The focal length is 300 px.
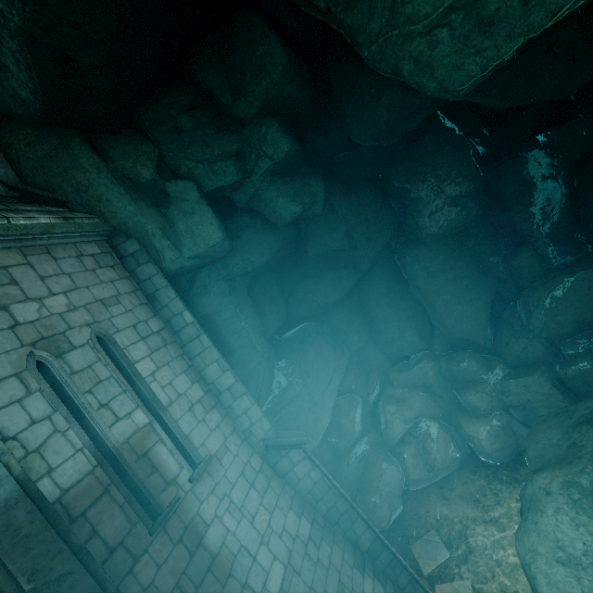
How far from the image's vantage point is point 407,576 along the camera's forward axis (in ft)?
23.3

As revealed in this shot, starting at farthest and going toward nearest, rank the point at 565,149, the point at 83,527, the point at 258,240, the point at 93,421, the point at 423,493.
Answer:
1. the point at 423,493
2. the point at 565,149
3. the point at 258,240
4. the point at 93,421
5. the point at 83,527

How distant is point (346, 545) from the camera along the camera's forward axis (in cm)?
669

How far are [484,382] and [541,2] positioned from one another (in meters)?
12.4

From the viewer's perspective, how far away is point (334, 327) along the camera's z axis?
1384 centimetres

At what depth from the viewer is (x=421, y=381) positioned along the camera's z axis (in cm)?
1375

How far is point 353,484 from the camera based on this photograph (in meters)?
12.8

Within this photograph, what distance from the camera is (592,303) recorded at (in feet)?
36.3

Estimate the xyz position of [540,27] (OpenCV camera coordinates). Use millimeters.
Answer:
(3445, -3798, 4184)

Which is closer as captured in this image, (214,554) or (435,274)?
(214,554)

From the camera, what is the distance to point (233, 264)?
320 inches

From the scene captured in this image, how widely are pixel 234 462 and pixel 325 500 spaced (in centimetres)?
249

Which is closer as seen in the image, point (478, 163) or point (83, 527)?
point (83, 527)

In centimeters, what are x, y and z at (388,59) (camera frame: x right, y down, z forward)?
(176, -452, 566)

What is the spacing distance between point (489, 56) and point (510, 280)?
11.0m

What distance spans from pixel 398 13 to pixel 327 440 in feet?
45.5

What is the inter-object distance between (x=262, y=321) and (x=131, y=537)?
5.90m

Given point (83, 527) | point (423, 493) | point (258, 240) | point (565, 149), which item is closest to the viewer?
point (83, 527)

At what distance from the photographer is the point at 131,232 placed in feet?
21.5

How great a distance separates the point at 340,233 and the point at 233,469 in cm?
881

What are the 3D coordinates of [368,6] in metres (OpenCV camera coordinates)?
(1.27, -5.10, 5.23)

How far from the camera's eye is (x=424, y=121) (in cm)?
1066

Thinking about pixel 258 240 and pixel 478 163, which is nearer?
pixel 258 240
